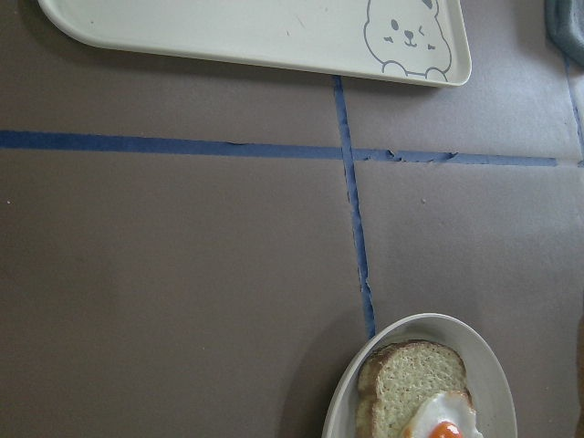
The point at <288, 307> and the point at <11, 399>: which one is nearer to the camera? Answer: point at <11, 399>
From the camera's point of view, is the point at <474, 338> more than 30 centimetres away? Write 1 for yes and 0 for no. Answer: 1
What's the distance from my viewpoint to the point at <302, 405>? Use centimetres. Number only. Answer: 28.9
How distant is the point at <11, 399> from the point at <234, 109>? Use centimetres. Number only. Answer: 21.2
What distance is the point at <135, 271> from the camera at? Use centimetres. Number only. Answer: 24.8
Which one's further back, the point at <234, 109> or the point at <541, 152>? Answer: point at <541, 152>
